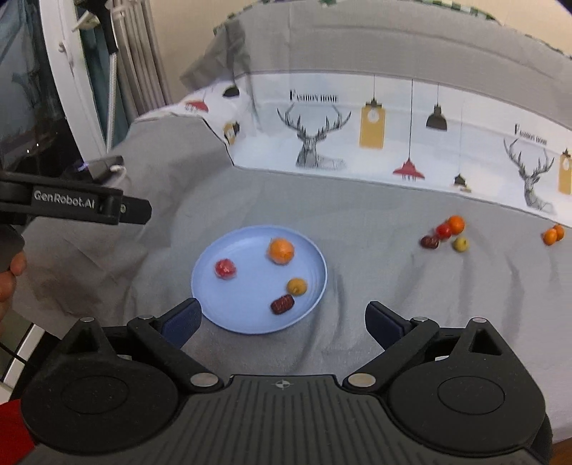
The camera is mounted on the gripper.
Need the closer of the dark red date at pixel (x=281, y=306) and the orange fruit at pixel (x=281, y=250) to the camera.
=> The dark red date
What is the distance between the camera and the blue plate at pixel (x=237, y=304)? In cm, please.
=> 36.6 cm
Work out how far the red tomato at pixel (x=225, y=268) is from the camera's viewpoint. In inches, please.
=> 15.3 in
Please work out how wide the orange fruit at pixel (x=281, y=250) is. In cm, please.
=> 4.3 cm
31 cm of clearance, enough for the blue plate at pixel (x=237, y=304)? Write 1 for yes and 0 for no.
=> 1
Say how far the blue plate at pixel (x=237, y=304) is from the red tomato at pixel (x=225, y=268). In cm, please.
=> 5.7 cm
